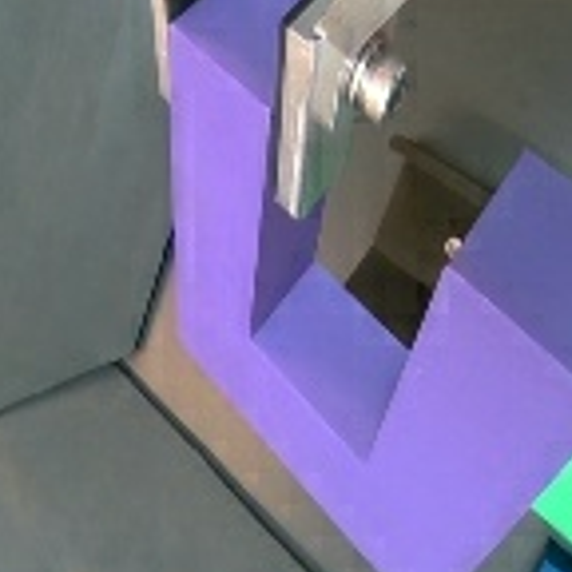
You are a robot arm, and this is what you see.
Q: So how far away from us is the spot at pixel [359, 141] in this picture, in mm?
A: 425 mm.
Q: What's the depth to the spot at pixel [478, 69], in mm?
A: 391 mm.
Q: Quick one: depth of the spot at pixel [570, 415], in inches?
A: 4.3 in.
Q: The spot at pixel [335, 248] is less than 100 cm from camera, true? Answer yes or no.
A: Yes.
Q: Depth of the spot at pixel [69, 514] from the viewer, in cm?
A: 46.3 cm.
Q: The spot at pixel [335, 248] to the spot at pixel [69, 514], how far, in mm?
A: 251 mm.
